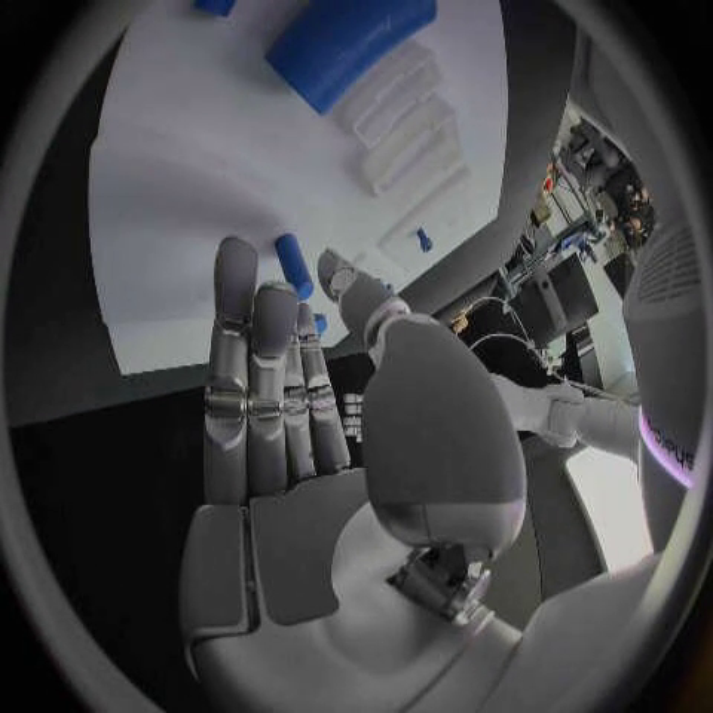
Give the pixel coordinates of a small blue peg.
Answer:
(293,266)

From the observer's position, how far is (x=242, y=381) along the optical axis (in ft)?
0.251

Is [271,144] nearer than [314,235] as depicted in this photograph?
Yes

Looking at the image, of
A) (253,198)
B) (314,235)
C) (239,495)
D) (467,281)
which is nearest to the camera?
(239,495)

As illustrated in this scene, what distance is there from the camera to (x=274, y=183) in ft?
0.315

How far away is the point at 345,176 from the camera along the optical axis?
11.4cm

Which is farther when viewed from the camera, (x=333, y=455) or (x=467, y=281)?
(x=467, y=281)

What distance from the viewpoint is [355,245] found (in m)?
0.186

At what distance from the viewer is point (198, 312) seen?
0.470 ft

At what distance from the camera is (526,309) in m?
0.968

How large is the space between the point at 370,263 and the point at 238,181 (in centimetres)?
16.7

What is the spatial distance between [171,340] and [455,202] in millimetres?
319

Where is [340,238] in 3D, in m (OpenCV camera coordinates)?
(-0.009, -0.085, 0.168)

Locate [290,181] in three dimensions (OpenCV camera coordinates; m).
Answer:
(-0.036, -0.084, 0.100)

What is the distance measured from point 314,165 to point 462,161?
13.5 cm

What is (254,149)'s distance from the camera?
0.244 feet

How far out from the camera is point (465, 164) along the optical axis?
134mm

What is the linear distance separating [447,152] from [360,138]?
83 mm
